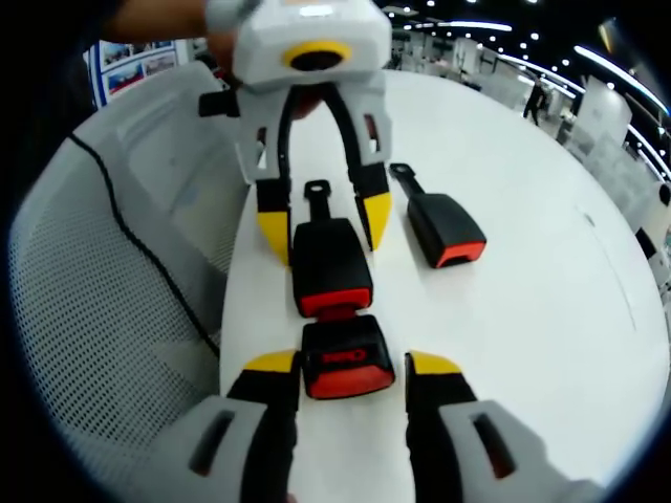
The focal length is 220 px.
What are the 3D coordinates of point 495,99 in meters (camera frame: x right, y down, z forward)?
(1.313, -1.364, 1.186)

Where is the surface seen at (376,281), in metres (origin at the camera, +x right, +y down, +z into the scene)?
(0.026, 0.018, 0.168)

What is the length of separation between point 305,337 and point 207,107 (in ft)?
0.553

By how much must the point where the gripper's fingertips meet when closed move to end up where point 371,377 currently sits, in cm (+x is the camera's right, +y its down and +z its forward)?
(1.1, 0.1, -2.3)

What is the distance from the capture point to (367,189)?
0.142 m

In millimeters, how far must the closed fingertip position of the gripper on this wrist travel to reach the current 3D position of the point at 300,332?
40

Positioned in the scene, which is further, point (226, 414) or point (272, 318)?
point (272, 318)

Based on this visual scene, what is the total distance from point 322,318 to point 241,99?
0.147 metres

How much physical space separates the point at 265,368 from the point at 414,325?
0.106 meters

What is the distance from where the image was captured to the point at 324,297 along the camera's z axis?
0.425ft

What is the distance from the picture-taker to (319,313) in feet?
0.451

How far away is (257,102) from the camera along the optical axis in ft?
0.336

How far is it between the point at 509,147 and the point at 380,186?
0.485 m

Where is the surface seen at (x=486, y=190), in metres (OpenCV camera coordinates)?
(0.196, -0.092, 0.246)

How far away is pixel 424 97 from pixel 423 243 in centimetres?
66.7

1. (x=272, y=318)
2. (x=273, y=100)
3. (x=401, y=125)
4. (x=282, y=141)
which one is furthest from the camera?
(x=401, y=125)

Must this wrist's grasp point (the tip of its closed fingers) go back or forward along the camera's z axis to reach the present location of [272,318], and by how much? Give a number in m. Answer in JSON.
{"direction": "forward", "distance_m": 0.025}

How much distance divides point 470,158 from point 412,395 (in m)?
0.362

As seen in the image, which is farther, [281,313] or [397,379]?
[281,313]

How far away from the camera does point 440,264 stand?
16.8cm

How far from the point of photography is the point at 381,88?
4.37 inches

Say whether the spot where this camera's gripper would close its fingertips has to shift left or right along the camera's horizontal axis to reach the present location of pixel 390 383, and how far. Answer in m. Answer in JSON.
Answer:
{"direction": "right", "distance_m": 0.022}

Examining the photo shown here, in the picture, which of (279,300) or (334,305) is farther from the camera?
(279,300)

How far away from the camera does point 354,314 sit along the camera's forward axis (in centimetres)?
13.5

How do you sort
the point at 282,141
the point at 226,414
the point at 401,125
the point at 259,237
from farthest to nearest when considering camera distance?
1. the point at 401,125
2. the point at 259,237
3. the point at 282,141
4. the point at 226,414

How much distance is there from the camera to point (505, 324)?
141 millimetres

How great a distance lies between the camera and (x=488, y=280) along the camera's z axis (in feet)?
0.545
